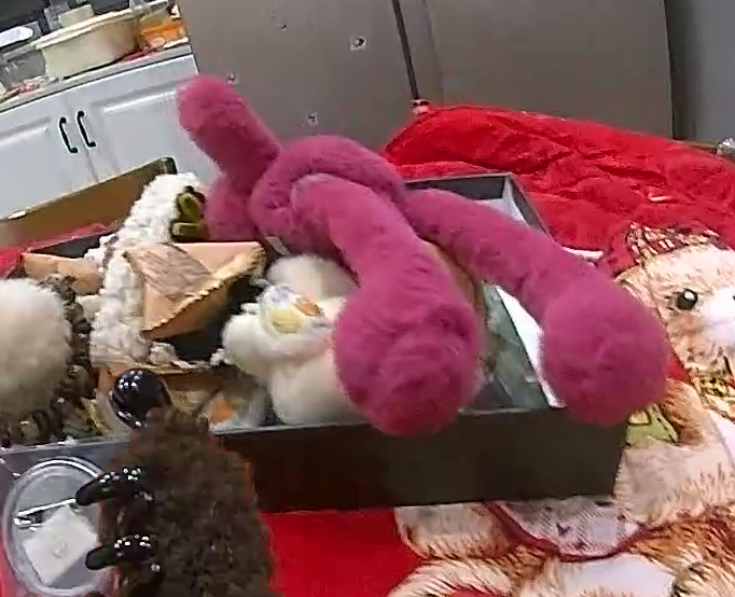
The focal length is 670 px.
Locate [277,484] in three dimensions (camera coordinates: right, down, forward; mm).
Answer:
(-31, 64, 222)

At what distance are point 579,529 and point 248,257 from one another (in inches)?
6.27

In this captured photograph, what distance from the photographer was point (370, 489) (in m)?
0.22

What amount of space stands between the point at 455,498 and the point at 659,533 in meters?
0.07

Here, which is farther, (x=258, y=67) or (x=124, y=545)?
(x=258, y=67)

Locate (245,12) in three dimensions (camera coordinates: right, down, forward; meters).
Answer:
(-0.189, -0.545, 1.152)

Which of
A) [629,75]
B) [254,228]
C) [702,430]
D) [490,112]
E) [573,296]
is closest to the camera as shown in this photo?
[573,296]

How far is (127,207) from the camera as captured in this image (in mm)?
622

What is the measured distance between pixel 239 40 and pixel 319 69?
155mm

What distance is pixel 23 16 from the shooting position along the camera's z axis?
195.9cm

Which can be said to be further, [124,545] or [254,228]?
[254,228]

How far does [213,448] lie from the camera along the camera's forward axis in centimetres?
11.1

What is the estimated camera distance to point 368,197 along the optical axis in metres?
0.24

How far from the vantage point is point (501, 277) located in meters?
0.25

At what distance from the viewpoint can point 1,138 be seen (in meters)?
1.67

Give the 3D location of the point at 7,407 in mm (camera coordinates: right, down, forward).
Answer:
(-152, 42, 248)

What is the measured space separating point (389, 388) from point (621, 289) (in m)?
0.09

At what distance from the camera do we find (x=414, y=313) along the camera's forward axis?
0.580 feet

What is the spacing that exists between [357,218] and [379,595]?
0.13 metres

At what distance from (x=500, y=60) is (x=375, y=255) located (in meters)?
1.09

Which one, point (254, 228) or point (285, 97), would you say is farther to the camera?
point (285, 97)

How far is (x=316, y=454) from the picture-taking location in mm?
215

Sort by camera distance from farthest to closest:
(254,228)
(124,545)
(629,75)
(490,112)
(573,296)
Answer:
1. (629,75)
2. (490,112)
3. (254,228)
4. (573,296)
5. (124,545)
